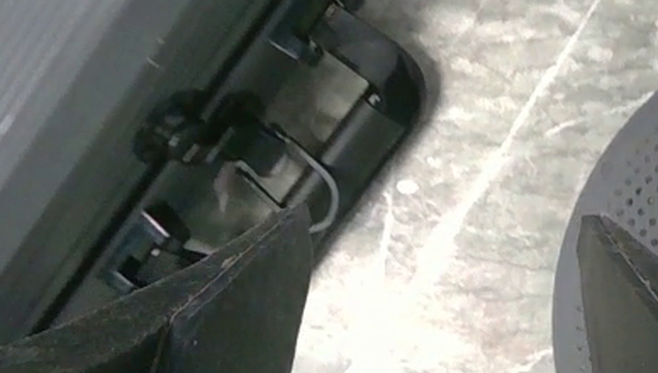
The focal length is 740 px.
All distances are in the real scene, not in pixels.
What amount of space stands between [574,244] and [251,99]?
14.6 cm

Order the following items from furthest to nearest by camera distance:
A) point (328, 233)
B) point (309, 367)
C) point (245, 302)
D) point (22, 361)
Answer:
point (309, 367) > point (328, 233) > point (245, 302) > point (22, 361)

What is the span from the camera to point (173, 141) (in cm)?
27.6

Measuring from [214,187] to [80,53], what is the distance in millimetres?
110

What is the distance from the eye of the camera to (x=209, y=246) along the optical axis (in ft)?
1.14

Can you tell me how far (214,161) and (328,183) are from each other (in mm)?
56

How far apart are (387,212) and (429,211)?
0.02 m

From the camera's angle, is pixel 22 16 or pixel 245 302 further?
pixel 22 16

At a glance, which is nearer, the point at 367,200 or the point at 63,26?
the point at 63,26

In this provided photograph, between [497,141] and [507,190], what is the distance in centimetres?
2.1

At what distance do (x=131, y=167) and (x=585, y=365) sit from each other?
173 millimetres

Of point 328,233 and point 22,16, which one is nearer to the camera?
point 22,16

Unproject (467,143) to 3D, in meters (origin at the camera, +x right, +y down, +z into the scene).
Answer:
(0.058, -0.018, 0.306)

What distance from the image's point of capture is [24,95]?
25.4cm

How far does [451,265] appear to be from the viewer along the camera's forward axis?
31.3cm

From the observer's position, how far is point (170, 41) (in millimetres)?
246

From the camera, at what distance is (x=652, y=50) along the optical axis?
0.892 ft

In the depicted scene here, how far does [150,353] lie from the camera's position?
0.278 feet

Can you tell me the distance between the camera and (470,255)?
0.31 m

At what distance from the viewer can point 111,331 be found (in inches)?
3.62

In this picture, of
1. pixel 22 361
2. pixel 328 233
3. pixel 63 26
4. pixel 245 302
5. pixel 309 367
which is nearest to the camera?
pixel 22 361

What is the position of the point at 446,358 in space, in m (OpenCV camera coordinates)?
(0.051, 0.074, 0.317)

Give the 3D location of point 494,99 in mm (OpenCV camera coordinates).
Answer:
(69, -36, 299)
